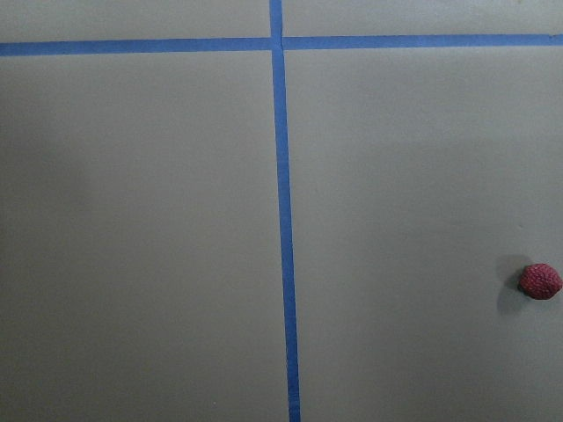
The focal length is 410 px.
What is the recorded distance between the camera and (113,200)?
0.323 meters

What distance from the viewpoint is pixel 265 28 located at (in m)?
0.323

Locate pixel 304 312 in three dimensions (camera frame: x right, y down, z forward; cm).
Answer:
(1.9, 8.4, 34.5)

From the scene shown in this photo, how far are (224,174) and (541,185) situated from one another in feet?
0.896

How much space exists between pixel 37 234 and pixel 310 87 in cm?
24.5

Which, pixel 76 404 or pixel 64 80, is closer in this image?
pixel 64 80

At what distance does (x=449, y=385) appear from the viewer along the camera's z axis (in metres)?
0.362

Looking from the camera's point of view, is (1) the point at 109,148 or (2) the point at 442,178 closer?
(1) the point at 109,148

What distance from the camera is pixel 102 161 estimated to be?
32.0cm

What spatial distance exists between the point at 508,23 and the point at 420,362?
0.298m

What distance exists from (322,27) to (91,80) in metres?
0.185

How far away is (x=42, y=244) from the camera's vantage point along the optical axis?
1.054 ft

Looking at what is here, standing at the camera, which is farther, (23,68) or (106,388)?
(106,388)

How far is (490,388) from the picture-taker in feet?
1.202

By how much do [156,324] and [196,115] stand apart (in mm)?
173

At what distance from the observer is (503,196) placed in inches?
13.89

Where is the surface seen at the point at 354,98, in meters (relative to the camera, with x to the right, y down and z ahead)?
(0.059, -0.093, 0.334)

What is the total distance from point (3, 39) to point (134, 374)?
0.280m

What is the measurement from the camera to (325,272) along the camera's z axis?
0.344 metres

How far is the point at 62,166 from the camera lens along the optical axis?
31.8 cm

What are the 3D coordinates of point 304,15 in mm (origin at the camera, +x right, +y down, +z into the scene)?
(18, -157, 325)
